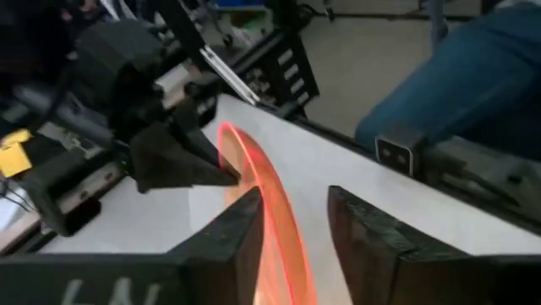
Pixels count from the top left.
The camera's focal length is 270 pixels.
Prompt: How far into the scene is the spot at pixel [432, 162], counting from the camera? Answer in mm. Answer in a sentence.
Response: From the lens, the spot at pixel [432, 162] is about 265 mm away.

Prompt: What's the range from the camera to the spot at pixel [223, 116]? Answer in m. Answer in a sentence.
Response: The distance between the lens and the spot at pixel [223, 116] is 0.533 m.

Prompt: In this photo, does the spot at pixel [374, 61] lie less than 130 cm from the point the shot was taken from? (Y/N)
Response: N

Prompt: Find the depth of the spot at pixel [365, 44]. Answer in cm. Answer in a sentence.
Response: The distance between the lens and the spot at pixel [365, 44] is 206.8 cm.

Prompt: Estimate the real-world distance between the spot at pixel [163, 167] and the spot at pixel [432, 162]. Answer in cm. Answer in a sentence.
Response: Going straight from the spot at pixel [163, 167] to the spot at pixel [432, 162] covers 24.6 cm.

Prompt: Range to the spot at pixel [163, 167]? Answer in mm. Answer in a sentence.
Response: Relative to the camera, the spot at pixel [163, 167] sits at a depth of 212 mm.

